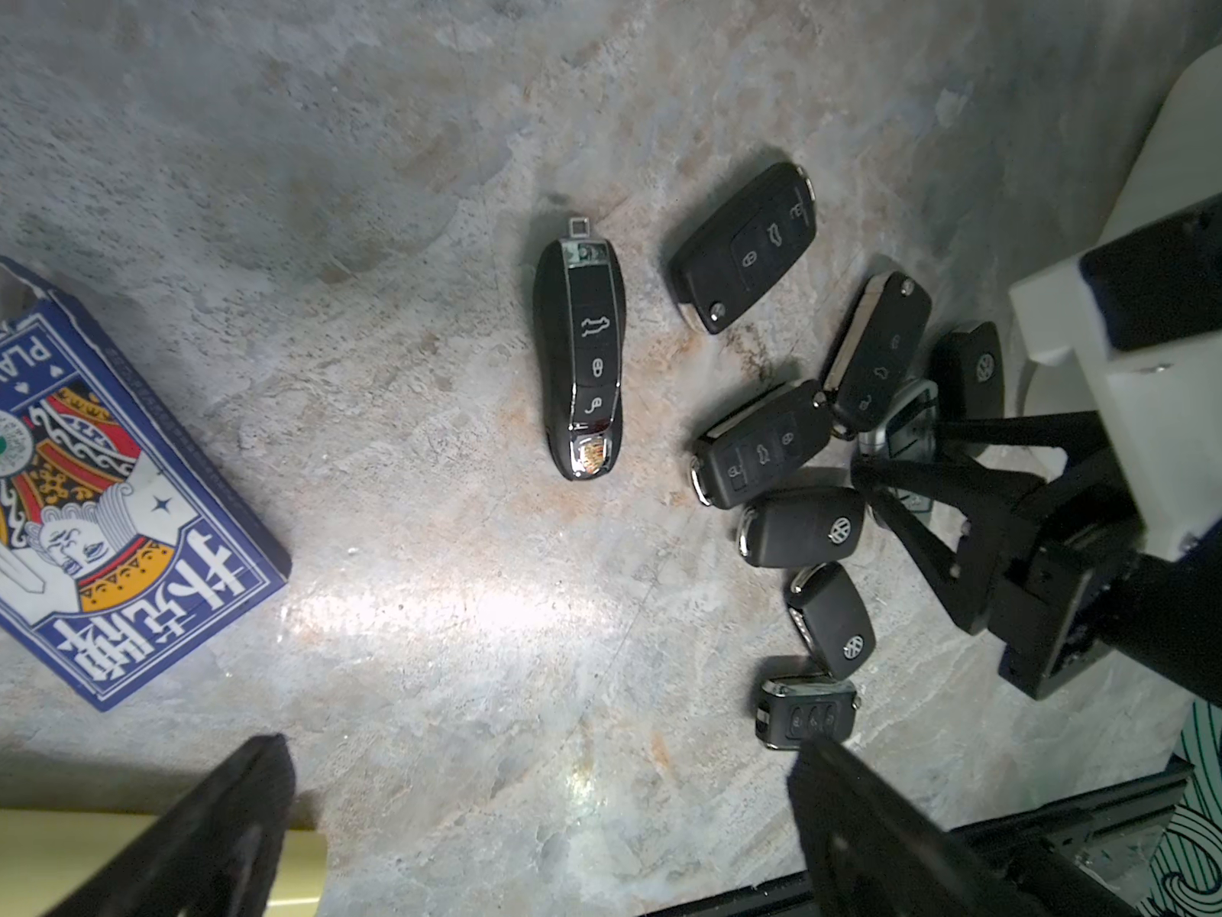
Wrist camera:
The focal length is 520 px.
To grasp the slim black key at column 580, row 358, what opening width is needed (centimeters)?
Just about 2.9cm.
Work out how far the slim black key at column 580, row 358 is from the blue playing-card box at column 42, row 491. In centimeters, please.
My estimate is 14.8cm.
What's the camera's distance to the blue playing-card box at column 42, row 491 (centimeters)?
The blue playing-card box at column 42, row 491 sits about 12.6cm away.
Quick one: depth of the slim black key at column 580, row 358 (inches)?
6.7in or so.
